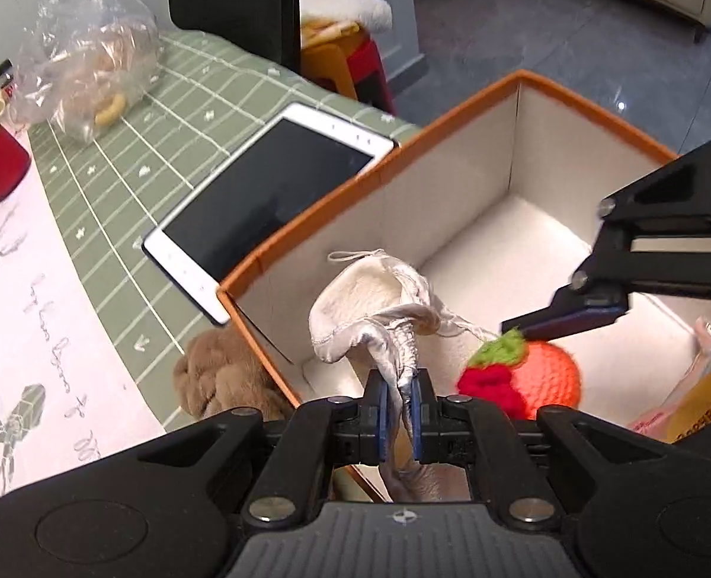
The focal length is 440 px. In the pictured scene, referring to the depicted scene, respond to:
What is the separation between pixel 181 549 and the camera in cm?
4.7

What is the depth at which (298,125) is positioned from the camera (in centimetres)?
39.4

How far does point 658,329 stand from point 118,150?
575 mm

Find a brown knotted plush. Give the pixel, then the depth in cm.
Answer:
(221,380), 19.2 cm

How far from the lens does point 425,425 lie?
107 mm

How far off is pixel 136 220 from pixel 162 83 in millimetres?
253

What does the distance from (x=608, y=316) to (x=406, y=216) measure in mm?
140

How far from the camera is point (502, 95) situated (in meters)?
0.225

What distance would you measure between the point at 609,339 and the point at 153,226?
0.388 meters

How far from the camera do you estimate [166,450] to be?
0.076m

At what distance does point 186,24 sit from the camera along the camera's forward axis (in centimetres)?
63.9

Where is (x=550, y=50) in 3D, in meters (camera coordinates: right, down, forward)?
(0.763, -0.964, 1.471)

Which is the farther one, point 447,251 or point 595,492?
point 447,251

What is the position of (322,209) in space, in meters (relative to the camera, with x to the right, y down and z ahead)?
(-0.016, -0.036, 0.201)

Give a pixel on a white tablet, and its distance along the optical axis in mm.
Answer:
[272, 194], 356 mm

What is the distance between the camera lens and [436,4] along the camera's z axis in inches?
70.80

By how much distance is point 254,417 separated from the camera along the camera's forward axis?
96mm

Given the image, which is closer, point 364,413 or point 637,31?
point 364,413

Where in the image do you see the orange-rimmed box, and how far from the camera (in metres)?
(450, 129), 0.219 metres

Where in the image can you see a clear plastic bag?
[87,50]

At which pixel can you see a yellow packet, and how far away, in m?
(703, 401), 0.169 m

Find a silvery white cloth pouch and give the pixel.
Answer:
(369,309)

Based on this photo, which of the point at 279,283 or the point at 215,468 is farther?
the point at 279,283
